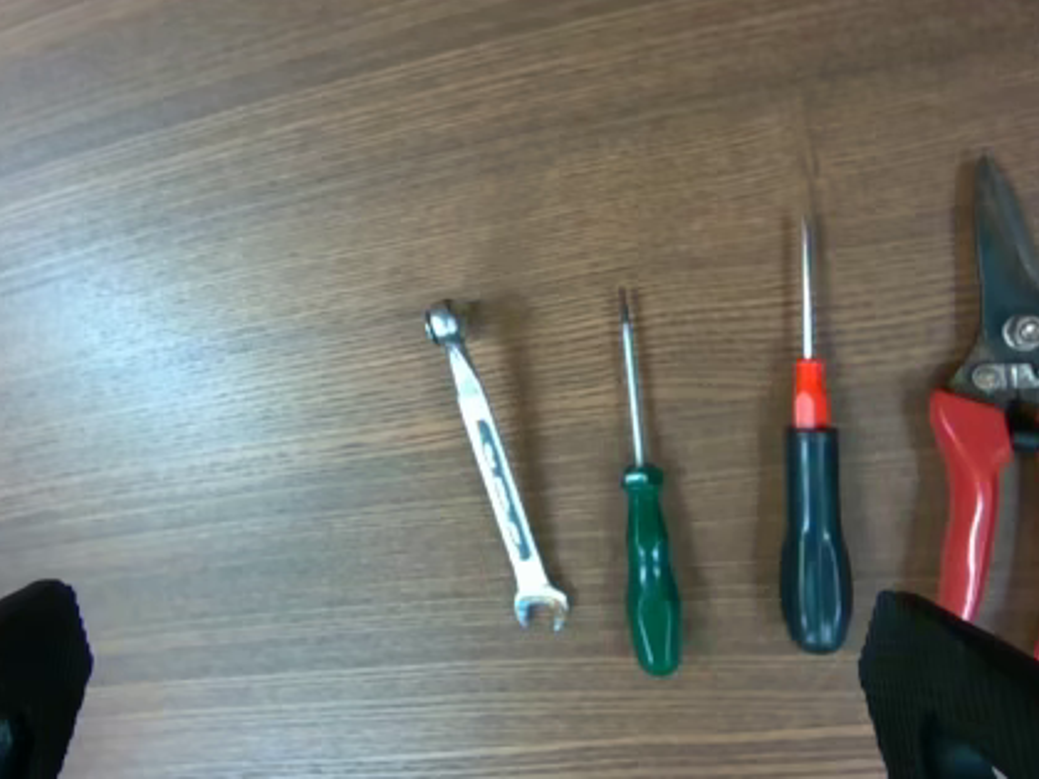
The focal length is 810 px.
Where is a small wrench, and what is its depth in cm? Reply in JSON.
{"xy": [444, 330], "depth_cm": 28.1}
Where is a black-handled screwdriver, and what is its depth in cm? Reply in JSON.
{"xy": [817, 584], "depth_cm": 26.4}
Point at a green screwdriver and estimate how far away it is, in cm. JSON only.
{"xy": [654, 584], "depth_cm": 28.0}
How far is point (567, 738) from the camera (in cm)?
30.1
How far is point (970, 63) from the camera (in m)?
0.27
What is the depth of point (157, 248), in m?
0.34
